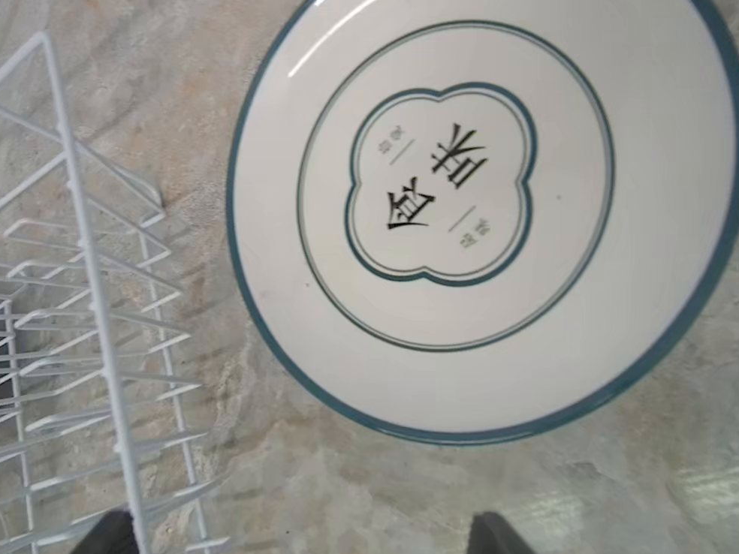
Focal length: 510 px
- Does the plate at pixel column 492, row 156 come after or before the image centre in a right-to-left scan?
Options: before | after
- before
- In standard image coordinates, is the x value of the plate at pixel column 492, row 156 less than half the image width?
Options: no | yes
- no
